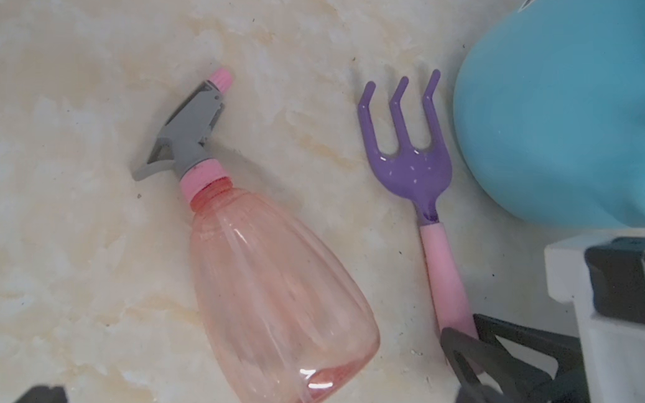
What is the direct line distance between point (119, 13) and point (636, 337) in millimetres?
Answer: The distance is about 325 millimeters.
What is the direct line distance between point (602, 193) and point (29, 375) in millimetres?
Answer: The distance is about 346 millimeters.
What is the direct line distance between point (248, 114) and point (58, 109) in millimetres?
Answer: The distance is about 126 millimeters.
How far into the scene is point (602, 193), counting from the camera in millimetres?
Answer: I'd say 282 millimeters.
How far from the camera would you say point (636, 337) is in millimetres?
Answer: Its depth is about 214 millimeters.
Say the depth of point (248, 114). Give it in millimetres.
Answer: 292 millimeters, roughly.
